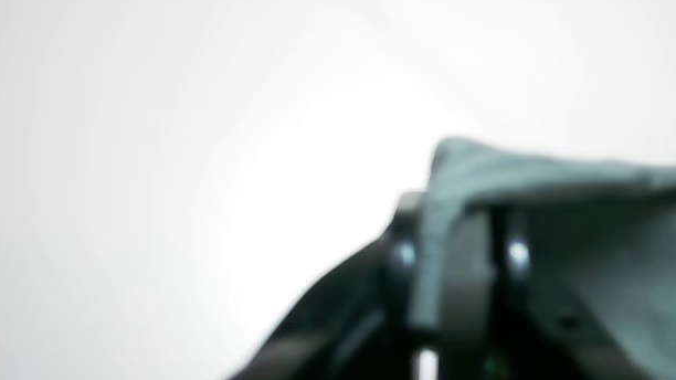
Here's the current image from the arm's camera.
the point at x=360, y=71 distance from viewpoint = 29 cm
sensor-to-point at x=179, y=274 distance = 24 cm
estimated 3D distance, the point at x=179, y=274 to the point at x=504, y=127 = 16 cm
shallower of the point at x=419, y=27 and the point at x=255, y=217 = the point at x=255, y=217
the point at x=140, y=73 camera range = 28 cm
